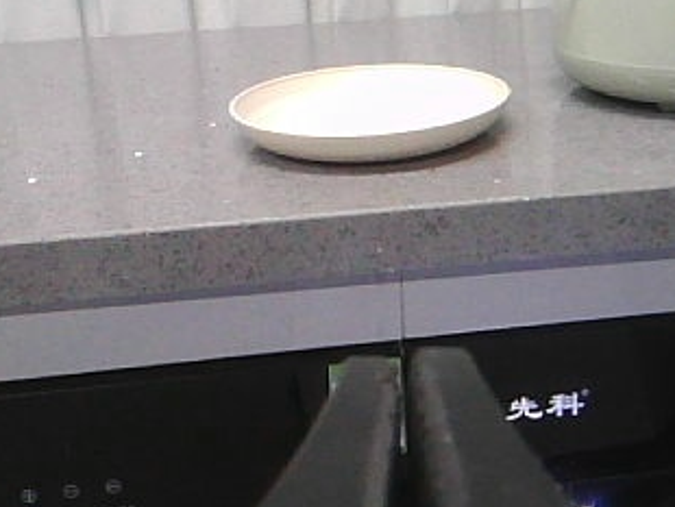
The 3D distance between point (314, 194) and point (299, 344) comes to 9cm.
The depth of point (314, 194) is 65cm.
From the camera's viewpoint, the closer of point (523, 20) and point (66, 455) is point (66, 455).
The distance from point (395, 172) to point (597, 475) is 23cm.
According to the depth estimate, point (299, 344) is 65cm from the camera.
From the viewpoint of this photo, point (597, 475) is 70cm away.
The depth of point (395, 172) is 67cm.
